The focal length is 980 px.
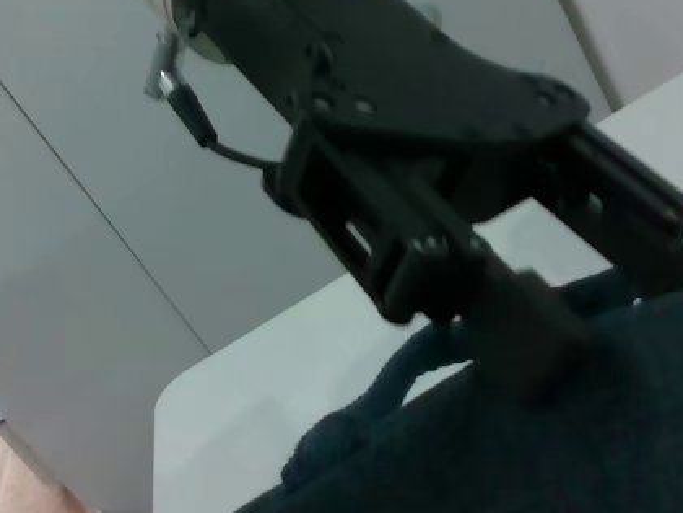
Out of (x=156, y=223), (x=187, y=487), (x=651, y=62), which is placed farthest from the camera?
(x=156, y=223)

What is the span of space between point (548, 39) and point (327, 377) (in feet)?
3.072

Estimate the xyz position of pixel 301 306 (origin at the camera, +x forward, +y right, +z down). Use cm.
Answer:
(71.6, -2.9, 3.7)

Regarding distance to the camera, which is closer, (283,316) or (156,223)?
(283,316)

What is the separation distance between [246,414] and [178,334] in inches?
38.82

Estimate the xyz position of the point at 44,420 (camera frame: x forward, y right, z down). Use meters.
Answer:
(1.652, -0.503, 0.279)

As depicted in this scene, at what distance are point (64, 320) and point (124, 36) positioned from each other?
0.481 metres

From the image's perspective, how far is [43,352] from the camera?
158.5 centimetres

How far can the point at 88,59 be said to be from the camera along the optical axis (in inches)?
53.43

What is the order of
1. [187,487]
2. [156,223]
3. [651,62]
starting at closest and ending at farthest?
[187,487], [651,62], [156,223]

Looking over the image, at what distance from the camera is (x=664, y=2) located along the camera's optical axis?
1069mm

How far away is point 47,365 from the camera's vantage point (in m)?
1.599

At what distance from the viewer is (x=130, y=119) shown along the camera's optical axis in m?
1.408

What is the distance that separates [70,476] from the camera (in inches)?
67.48

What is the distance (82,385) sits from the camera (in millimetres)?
1626

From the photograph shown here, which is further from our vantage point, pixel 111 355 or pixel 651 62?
pixel 111 355

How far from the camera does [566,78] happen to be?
4.781ft

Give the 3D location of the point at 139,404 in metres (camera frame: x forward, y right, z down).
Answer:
(1.660, -0.344, 0.252)

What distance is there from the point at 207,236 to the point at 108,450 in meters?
0.454

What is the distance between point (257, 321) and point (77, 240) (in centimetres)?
31.9

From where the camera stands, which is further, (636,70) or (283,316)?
(636,70)

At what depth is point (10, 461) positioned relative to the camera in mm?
2317

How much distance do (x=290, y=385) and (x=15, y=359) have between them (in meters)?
1.072
